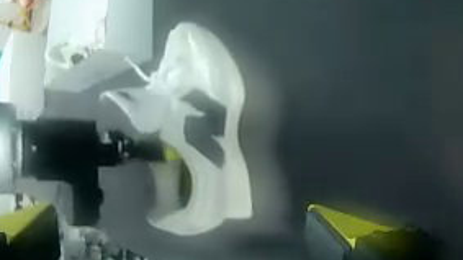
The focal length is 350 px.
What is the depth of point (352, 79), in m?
0.327
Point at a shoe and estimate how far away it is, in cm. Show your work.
Location: (187, 105)
Endpoints: (162, 58), (222, 220)
Apparent span = √((222 - 162)² + (220 - 58)²) = 173 px
Actual span ≈ 22.9 cm
Distance from the camera = focal length × actual span / apparent span = 350 × 22.9 / 173 = 46.3 cm
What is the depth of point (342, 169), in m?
0.324
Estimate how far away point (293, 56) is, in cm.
39.1
